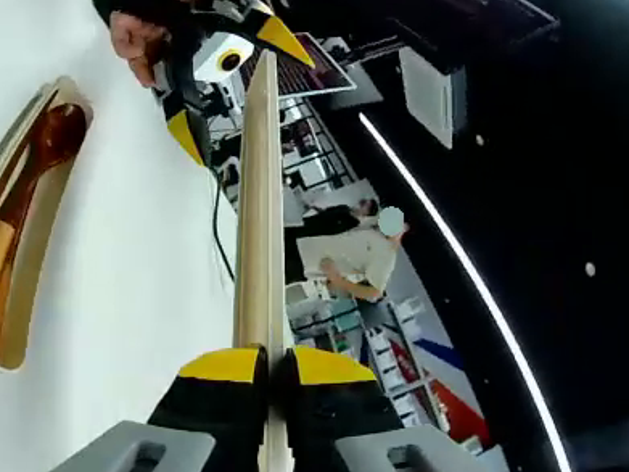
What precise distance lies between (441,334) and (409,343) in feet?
1.784

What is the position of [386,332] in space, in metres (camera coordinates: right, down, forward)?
(1.107, 1.475, 4.944)

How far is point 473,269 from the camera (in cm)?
353.7

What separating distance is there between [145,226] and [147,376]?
0.168m

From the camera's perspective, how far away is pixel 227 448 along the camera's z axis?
0.062 m

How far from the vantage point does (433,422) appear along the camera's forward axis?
399.1 centimetres

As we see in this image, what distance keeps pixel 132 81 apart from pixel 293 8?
5.560 m

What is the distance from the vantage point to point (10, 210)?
0.465 feet

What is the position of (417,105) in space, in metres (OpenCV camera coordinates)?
(1.164, -1.397, 3.428)

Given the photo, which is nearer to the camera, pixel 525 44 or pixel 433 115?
pixel 525 44

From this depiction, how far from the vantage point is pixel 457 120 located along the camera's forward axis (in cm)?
285.9

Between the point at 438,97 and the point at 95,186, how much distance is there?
3255 millimetres

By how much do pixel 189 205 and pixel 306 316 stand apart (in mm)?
3979

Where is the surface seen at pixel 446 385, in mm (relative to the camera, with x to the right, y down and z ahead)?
(1928, 2195, 4327)

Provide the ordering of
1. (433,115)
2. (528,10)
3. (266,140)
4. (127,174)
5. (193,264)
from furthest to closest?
(433,115) → (528,10) → (193,264) → (127,174) → (266,140)

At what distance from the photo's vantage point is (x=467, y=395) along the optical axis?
418.7cm

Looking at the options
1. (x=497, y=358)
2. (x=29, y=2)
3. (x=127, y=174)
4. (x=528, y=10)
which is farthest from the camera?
(x=497, y=358)

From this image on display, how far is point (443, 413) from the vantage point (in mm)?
4054

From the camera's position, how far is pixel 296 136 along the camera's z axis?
5050 millimetres

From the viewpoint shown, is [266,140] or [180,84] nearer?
[266,140]

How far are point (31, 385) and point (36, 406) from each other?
12 mm

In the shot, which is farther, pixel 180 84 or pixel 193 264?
pixel 193 264

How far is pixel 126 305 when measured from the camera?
257 millimetres
